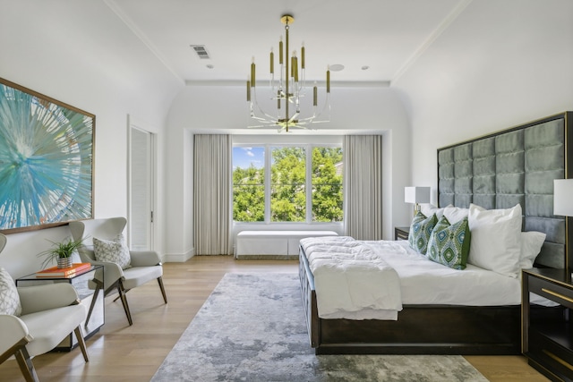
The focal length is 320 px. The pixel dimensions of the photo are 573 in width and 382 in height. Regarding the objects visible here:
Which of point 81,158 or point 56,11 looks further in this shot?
point 81,158

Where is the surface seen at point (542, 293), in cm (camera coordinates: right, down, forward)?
(165, 67, 207)

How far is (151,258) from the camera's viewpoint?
3.48 meters

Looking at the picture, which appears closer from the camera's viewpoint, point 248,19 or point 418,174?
point 248,19

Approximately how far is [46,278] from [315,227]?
179 inches

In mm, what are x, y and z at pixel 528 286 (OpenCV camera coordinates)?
(1661, 657, 2197)

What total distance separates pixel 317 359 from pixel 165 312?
1708mm

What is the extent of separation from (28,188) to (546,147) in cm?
408

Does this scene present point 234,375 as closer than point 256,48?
Yes

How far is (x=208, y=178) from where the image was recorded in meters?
5.99

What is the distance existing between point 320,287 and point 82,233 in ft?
7.53

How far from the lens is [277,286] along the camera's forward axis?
4.01m

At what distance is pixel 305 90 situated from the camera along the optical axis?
521cm

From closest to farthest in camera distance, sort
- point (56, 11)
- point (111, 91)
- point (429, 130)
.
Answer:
point (56, 11)
point (111, 91)
point (429, 130)

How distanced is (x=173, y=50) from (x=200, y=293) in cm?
300

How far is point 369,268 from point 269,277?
7.50 feet

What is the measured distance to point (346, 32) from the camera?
11.6ft

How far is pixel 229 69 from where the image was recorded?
4.61m

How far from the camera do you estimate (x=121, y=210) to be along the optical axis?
13.5ft

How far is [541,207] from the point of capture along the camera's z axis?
8.19 feet

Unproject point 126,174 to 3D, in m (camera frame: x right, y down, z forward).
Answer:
(-2.11, -0.21, 4.23)

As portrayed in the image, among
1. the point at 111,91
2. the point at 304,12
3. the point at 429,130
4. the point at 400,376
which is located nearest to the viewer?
the point at 400,376

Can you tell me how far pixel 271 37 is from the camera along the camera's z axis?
3602 mm
